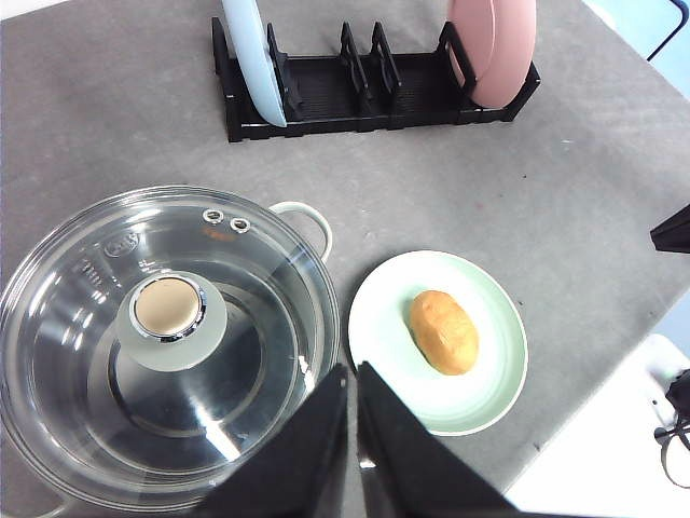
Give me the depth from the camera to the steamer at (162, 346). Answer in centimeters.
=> 32.5 centimeters.
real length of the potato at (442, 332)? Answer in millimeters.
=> 97 millimeters.
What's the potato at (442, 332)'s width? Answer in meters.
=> 0.066 meters.
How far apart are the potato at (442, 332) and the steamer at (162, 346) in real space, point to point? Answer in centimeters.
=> 28.6 centimeters.
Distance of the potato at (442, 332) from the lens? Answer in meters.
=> 0.510 meters.
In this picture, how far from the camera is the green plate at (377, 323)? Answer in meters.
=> 0.551 meters.
